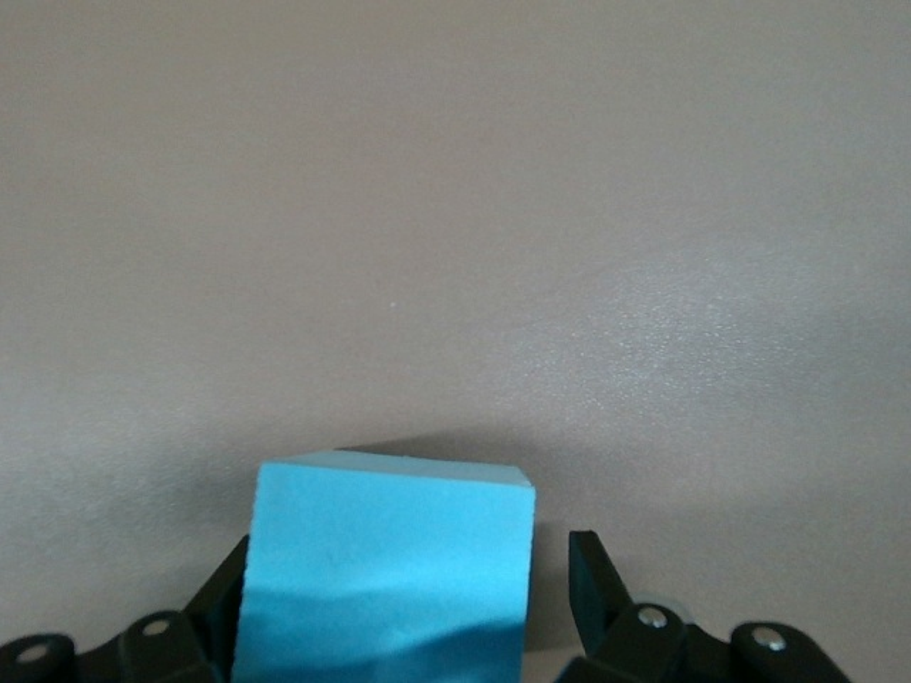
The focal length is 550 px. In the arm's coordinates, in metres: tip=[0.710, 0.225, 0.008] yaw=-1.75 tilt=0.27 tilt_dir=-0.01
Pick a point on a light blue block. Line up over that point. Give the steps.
Light blue block: at (390, 562)
Spot straight below the gripper: (422, 544)
Gap right in the image ≈ -0.001 m
Gap up in the image ≈ 0.007 m (measured parallel to the ground, though from here the point appears below the landing spot)
Image right, in the arm's axes = (cos(yaw), sin(yaw)) = (cos(-1.75), sin(-1.75)) = (-0.178, -0.984)
Image up, in the arm's axes = (-sin(yaw), cos(yaw)) = (0.984, -0.178)
Move = gap right × image right + gap up × image up = -0.001 × (-0.178, -0.984) + 0.007 × (0.984, -0.178) = (0.007, 0.000) m
Goal = tip + move = (0.710, 0.225) + (0.007, 0.000) = (0.717, 0.225) m
Distance to move = √(0.007² + 0.000²) = 0.007 m
Already lined up (within 0.02 m)? 0.007 < 0.02, so yes
